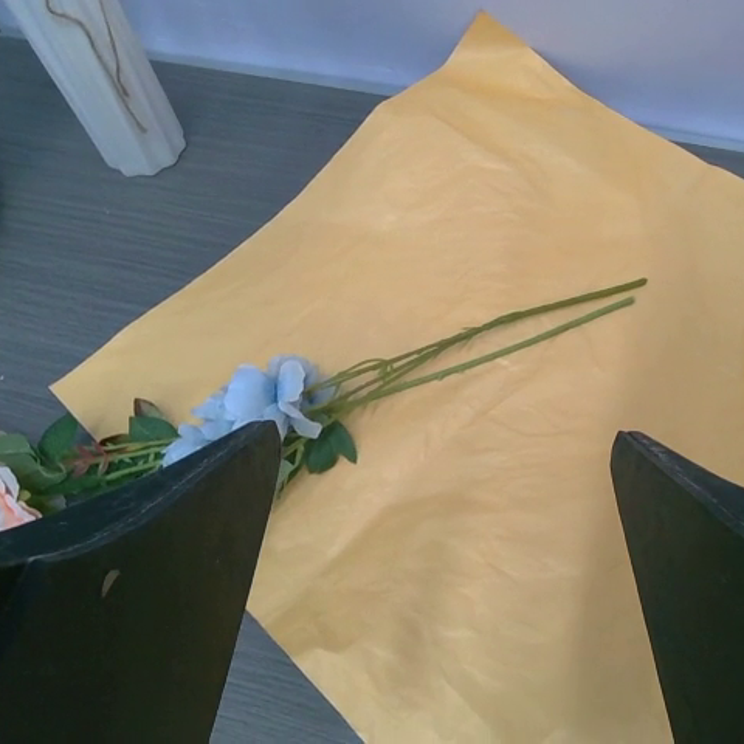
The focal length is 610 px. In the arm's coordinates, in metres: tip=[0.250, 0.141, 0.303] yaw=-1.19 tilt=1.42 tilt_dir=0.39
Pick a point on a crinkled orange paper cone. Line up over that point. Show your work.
Crinkled orange paper cone: pixel (445, 582)
Going straight down, the gripper lands at: (469, 621)
Offset right in the picture ≈ -0.016 m
Offset up in the picture ≈ 0.025 m
Picture right, in the arm's axes = (cos(yaw), sin(yaw)) = (cos(-1.19), sin(-1.19)) = (0.372, -0.928)
Picture up, in the arm's axes = (-sin(yaw), cos(yaw)) = (0.928, 0.372)
Move = offset right × picture right + offset up × picture up = -0.016 × (0.372, -0.928) + 0.025 × (0.928, 0.372) = (0.017, 0.024) m
Target = tip + move = (0.250, 0.141) + (0.017, 0.024) = (0.267, 0.165) m
Length of the move = √(0.017² + 0.024²) = 0.029 m
Lined up before moving (within 0.02 m)? 0.029 ≥ 0.02, so no
